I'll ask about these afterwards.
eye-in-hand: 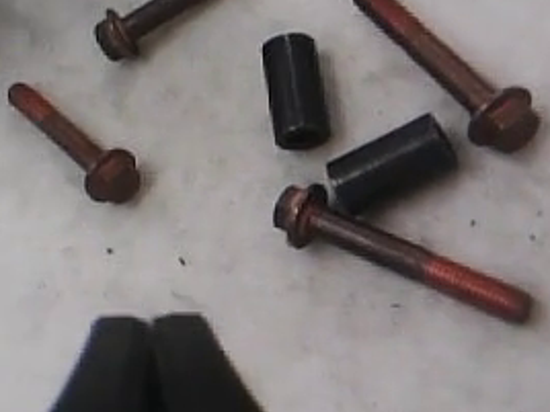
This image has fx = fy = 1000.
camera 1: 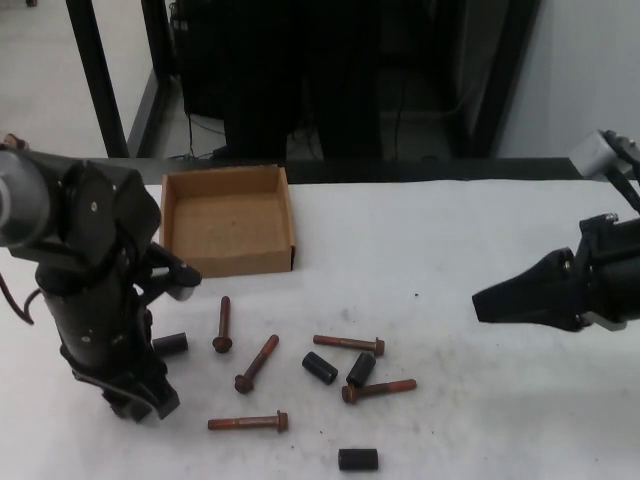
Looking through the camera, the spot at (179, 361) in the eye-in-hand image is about 10.3cm away.
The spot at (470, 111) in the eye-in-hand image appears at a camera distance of 29.8cm.
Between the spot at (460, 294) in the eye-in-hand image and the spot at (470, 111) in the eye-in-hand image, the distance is 5.3cm.
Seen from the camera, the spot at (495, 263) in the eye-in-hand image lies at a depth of 29.0cm.
